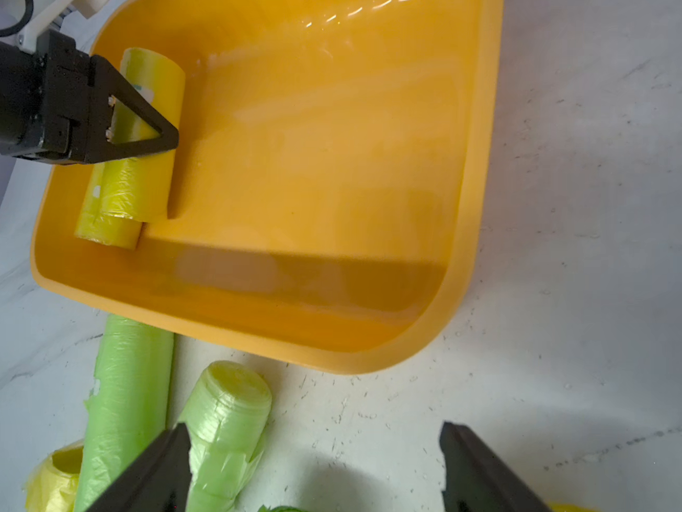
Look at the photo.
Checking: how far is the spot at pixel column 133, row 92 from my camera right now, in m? about 0.250m
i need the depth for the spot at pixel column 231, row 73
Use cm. about 31.3cm
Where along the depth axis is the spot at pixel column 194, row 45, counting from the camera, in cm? about 31.4cm
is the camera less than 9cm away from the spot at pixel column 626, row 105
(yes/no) no
